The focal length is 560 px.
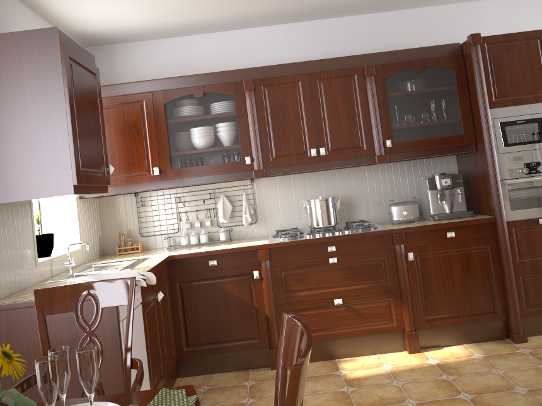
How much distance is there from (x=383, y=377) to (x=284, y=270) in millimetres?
889

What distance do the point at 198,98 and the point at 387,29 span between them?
1621 millimetres

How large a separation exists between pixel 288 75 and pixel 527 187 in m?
1.78

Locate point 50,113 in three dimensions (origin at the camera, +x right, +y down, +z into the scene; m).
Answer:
(-1.01, -0.41, 2.49)

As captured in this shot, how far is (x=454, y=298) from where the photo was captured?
3.78 metres

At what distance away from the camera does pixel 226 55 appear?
4292mm

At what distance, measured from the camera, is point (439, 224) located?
3.72 meters

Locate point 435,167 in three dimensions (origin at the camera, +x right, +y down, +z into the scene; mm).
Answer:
(1274, -280, 4331)

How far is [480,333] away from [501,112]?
1474 millimetres

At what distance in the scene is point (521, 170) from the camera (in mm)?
3767

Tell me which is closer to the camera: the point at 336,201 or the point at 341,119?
the point at 341,119

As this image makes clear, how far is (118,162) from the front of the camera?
385cm

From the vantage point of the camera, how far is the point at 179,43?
14.1 feet

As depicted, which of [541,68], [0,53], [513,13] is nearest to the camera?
[0,53]

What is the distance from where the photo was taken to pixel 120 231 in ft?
14.2

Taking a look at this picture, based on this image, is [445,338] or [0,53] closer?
[0,53]

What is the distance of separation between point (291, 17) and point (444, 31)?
122 cm

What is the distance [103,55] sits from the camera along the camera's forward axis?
4.28 metres

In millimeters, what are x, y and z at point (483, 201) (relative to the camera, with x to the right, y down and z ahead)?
(1474, -12, 3916)

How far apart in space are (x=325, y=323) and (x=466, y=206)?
1.29 meters

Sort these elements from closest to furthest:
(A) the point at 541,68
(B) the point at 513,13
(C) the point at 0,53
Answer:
(C) the point at 0,53 → (A) the point at 541,68 → (B) the point at 513,13

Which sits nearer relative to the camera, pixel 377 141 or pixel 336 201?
pixel 377 141

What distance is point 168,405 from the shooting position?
121cm
